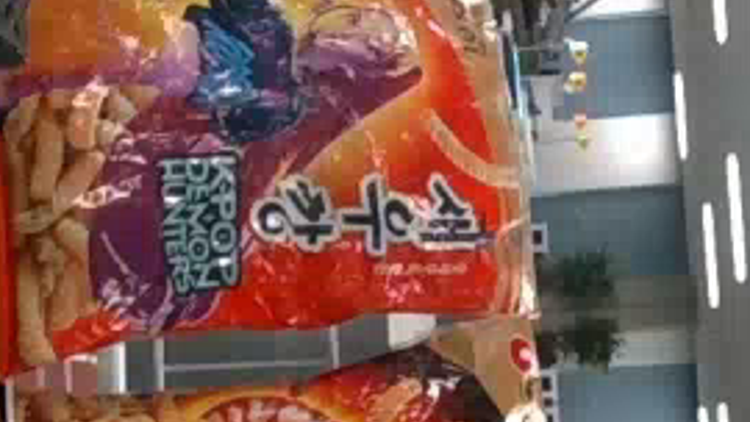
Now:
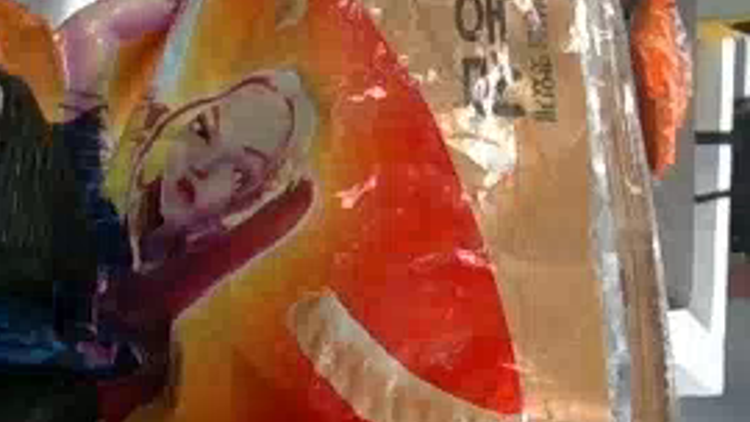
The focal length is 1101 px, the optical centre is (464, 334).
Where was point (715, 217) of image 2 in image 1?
hidden
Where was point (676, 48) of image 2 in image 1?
out of view
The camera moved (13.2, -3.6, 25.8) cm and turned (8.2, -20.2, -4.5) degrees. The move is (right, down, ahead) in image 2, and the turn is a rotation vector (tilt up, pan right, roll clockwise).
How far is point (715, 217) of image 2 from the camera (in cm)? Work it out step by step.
Match in image 1: hidden, so can't triangulate
Estimated depth ≈ 218.9 cm
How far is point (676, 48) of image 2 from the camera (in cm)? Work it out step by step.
Match in image 1: out of view, so can't triangulate
Estimated depth ≈ 122.6 cm
